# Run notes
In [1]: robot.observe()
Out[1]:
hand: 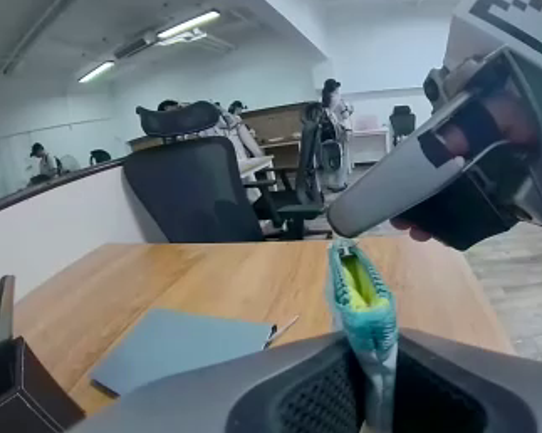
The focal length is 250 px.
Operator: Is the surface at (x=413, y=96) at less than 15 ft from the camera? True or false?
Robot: True
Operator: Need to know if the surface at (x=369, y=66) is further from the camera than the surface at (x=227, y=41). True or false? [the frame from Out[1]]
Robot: False
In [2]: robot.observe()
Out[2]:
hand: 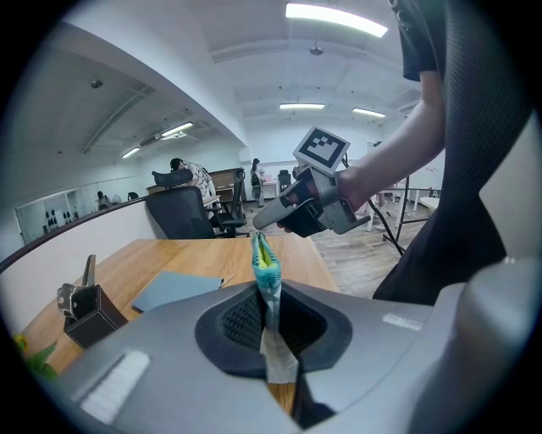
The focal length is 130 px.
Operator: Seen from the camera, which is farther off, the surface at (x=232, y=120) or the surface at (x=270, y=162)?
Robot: Probably the surface at (x=270, y=162).
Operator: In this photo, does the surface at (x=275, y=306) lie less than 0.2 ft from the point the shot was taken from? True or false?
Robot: False
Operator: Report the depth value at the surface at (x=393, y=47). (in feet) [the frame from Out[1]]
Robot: 10.2 ft or so.
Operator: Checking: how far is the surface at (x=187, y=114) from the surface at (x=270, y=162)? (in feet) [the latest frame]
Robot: Around 9.1 ft, point to point.
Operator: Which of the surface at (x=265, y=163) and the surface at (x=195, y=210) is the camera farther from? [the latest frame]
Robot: Looks like the surface at (x=265, y=163).
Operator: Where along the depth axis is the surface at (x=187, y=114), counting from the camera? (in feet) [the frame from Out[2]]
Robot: 8.0 ft.
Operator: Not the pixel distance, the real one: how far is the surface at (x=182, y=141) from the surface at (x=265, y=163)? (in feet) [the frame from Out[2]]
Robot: Looks like 10.1 ft.
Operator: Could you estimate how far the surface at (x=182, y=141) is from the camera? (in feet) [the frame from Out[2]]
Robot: Maybe 11.8 ft.
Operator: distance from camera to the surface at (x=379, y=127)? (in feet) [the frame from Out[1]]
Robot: The camera is 12.2 ft from the surface at (x=379, y=127).
